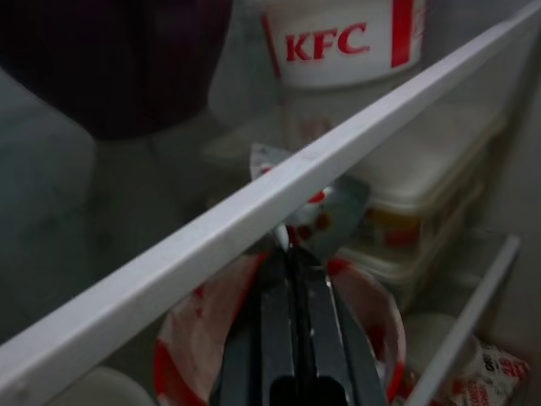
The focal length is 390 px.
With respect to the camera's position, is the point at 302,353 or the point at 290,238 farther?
the point at 290,238

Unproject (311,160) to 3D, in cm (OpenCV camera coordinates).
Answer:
(1.0, -1.0, 9.6)

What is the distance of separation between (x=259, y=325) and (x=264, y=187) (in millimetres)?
31

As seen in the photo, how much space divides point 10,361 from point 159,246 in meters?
0.033

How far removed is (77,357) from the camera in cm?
6.8

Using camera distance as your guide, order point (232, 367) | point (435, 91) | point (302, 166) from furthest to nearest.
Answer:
point (435, 91) > point (302, 166) > point (232, 367)

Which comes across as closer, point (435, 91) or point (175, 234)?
point (175, 234)

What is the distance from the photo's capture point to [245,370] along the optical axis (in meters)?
0.068

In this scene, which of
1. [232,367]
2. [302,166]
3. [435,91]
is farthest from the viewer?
[435,91]

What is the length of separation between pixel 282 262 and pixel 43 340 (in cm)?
5.4

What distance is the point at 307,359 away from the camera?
0.233 ft

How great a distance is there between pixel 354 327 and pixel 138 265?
0.151ft

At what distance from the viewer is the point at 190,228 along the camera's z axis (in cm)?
8.1

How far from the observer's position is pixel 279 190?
3.44 inches

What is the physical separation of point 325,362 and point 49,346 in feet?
0.159

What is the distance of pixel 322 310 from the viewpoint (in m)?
0.078

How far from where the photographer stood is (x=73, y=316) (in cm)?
7.1

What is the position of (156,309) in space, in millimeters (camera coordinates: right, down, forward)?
(-22, 21, 75)

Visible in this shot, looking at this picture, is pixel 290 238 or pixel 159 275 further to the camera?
pixel 290 238

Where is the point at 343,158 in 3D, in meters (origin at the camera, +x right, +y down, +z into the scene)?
(0.019, -0.012, 0.102)

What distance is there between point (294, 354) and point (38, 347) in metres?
0.045

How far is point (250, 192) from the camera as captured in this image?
3.52 inches

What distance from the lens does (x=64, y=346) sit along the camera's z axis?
0.216 ft
